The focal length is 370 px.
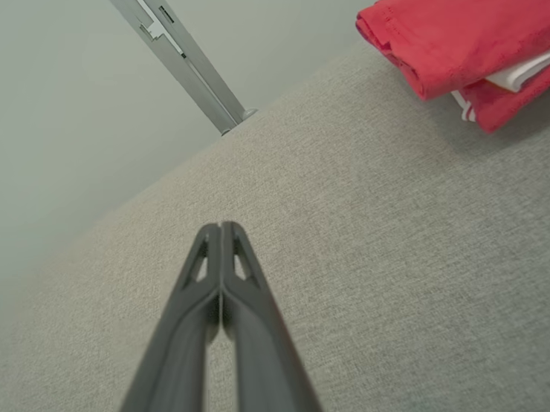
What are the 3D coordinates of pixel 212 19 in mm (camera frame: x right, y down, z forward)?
(-105, -314, 602)

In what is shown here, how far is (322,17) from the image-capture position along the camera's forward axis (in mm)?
637

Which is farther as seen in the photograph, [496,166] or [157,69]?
[157,69]

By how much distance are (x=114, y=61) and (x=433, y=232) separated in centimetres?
58.7

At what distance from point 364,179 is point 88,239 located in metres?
0.362

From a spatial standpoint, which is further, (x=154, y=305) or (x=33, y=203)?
(x=33, y=203)

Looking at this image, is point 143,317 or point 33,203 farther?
point 33,203

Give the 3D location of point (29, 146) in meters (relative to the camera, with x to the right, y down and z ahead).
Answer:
(-0.482, -0.118, 0.645)

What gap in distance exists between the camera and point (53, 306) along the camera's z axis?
374mm

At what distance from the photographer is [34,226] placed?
2.517ft

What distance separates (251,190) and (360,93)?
12.3cm

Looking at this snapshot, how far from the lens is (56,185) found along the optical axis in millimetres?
714

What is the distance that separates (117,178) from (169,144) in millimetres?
137

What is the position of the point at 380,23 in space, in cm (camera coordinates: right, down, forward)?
(7.1, -12.5, 26.5)

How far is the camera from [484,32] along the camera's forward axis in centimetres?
20.2

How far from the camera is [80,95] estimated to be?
2.004 feet

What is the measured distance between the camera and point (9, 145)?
24.93 inches

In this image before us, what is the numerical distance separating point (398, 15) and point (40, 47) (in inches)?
22.48

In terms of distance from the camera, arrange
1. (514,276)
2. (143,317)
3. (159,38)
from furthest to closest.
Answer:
(159,38), (143,317), (514,276)

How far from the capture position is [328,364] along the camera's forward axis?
7.48 inches

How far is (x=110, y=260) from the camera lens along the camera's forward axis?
0.367 metres

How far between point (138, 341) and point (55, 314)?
16.4 cm

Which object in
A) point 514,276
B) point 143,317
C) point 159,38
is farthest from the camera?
point 159,38
